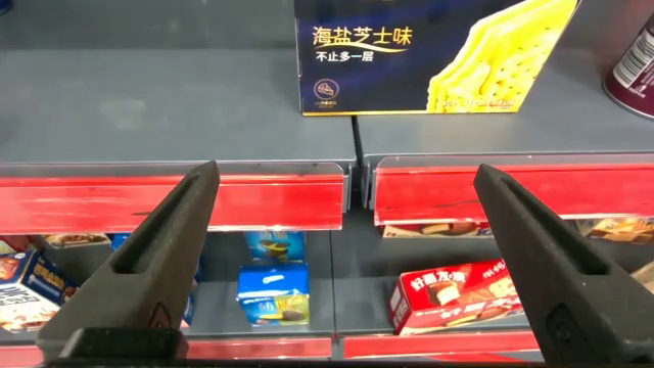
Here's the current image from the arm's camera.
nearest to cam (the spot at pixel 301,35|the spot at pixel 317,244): the spot at pixel 301,35
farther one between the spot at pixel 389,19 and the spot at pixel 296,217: the spot at pixel 296,217
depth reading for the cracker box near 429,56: 213 mm
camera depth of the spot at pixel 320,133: 237 mm
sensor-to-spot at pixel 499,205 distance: 106 mm
